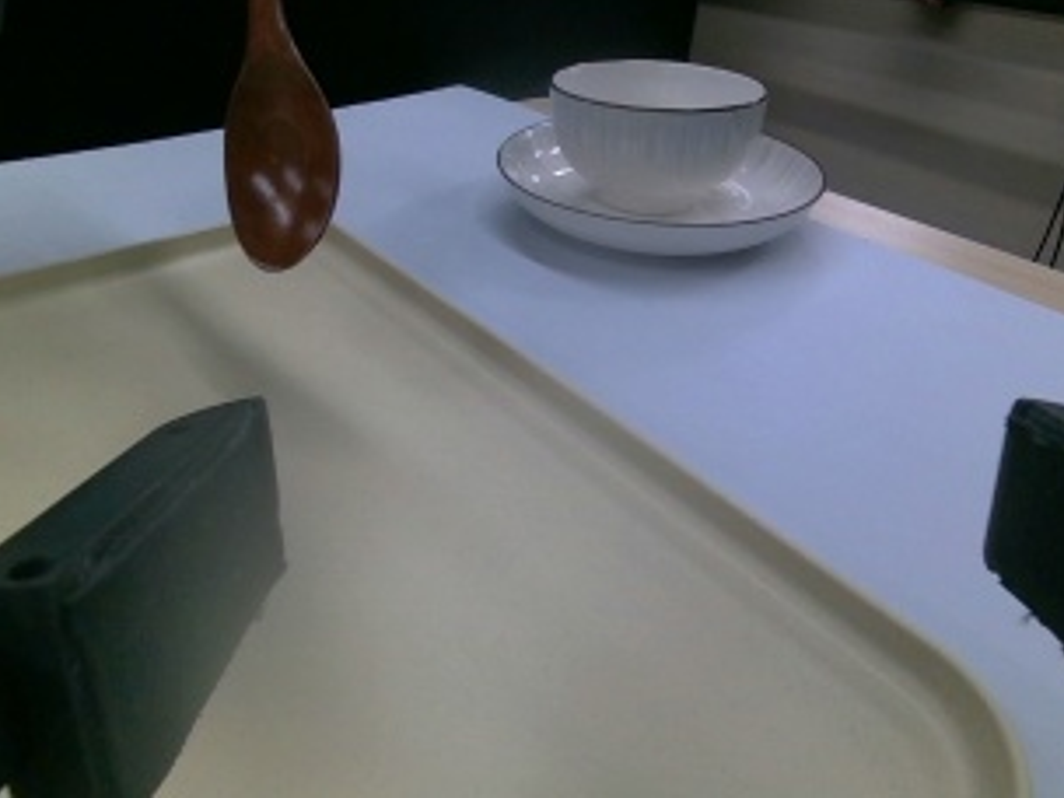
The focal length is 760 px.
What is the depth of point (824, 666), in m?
0.194
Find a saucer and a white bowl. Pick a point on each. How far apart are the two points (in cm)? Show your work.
Saucer: pixel (761, 197), depth ≈ 43.3 cm
White bowl: pixel (656, 120), depth ≈ 35.8 cm
Offset in the image plane ≈ 7.1 cm
Depth offset = 43.3 − 35.8 = 7.5 cm
Straight-line distance = √(offset in the image plane² + depth offset²) = √(7.1² + 7.5²) = 10.3 cm
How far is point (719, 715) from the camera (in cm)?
18.3
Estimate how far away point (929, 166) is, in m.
1.407
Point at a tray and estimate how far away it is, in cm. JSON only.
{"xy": [544, 631], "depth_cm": 20.1}
